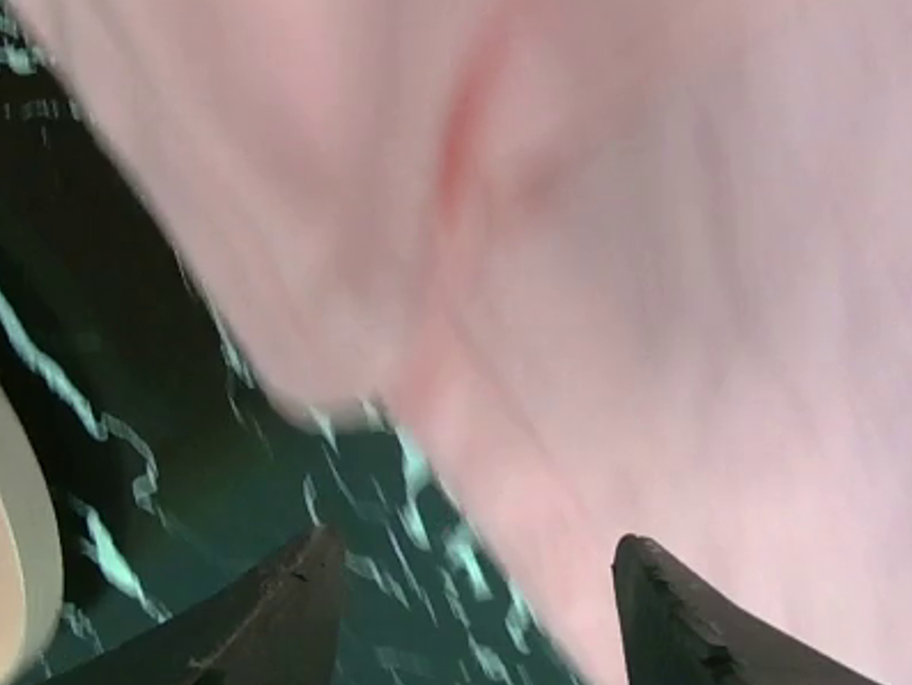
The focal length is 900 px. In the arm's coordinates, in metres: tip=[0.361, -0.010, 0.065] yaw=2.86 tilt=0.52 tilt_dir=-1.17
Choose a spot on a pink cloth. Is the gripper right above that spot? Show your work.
Pink cloth: pixel (754, 226)
Going straight down, the gripper lands at: (571, 419)
Offset right in the picture ≈ 0.033 m
Offset up in the picture ≈ 0.047 m
Picture right, in the arm's axes = (cos(yaw), sin(yaw)) = (cos(2.86), sin(2.86)) = (-0.961, 0.278)
Picture up, in the arm's axes = (-sin(yaw), cos(yaw)) = (-0.278, -0.961)
Move = offset right * picture right + offset up * picture up = 0.033 * (-0.961, 0.278) + 0.047 * (-0.278, -0.961) = (-0.045, -0.036) m
Target = tip + move = (0.361, -0.010) + (-0.045, -0.036) = (0.316, -0.046) m
Length of the move = sqrt((-0.045)^2 + (-0.036)^2) = 0.058 m
Lined up (within 0.02 m)? 0.058 >= 0.02, so no
